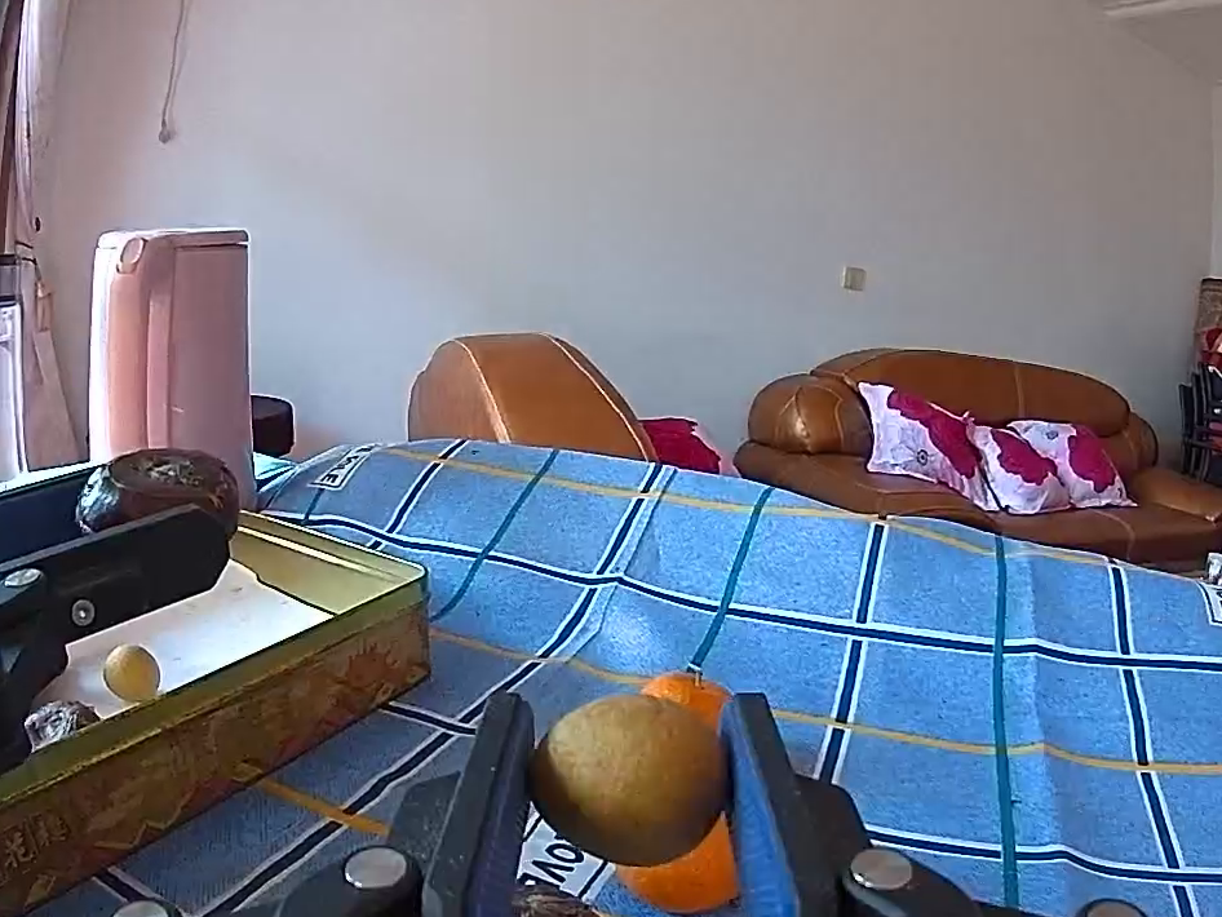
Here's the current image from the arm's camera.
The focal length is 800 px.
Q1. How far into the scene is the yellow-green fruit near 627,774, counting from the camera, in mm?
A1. The yellow-green fruit near 627,774 sits about 102 mm away.

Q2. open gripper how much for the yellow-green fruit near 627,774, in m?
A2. I'd put it at 0.026 m.

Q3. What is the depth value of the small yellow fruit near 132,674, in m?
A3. That's 0.297 m.

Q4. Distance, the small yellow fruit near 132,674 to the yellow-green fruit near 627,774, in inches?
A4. It comes to 11.5 in.

